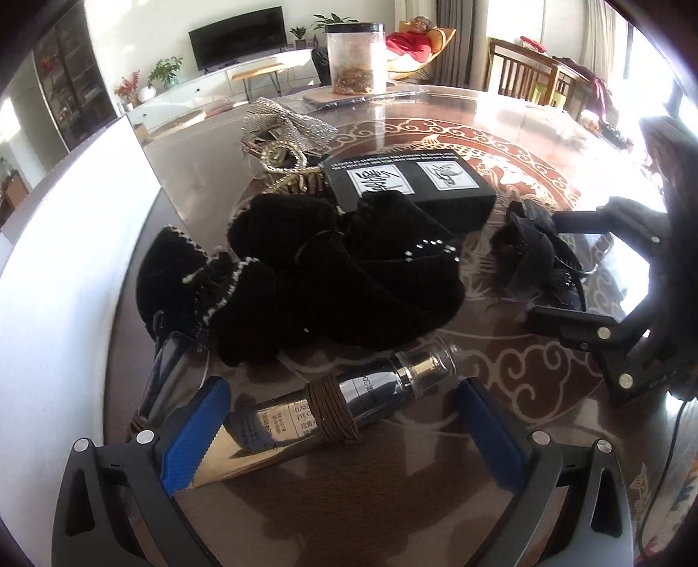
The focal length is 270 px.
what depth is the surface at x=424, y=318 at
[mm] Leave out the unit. 89
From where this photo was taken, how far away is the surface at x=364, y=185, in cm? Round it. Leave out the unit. 14
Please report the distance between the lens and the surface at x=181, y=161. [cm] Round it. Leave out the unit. 26
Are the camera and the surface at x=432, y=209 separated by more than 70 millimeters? yes
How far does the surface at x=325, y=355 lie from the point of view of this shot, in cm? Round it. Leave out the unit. 13
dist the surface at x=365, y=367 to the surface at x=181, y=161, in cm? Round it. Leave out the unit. 33
